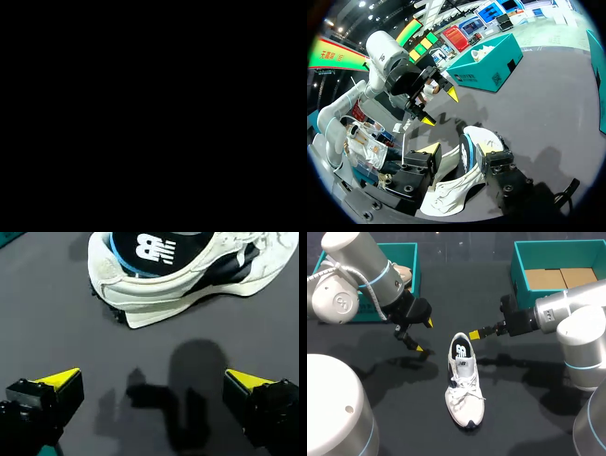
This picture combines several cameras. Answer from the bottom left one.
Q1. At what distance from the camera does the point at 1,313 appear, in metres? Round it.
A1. 0.28 m

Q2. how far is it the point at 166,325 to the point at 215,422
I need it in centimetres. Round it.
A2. 14 cm

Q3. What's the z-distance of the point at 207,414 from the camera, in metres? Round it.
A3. 0.22 m

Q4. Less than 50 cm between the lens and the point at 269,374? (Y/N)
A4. Y

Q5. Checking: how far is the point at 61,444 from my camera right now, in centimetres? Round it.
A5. 24 cm

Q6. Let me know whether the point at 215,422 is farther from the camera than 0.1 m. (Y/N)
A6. Y

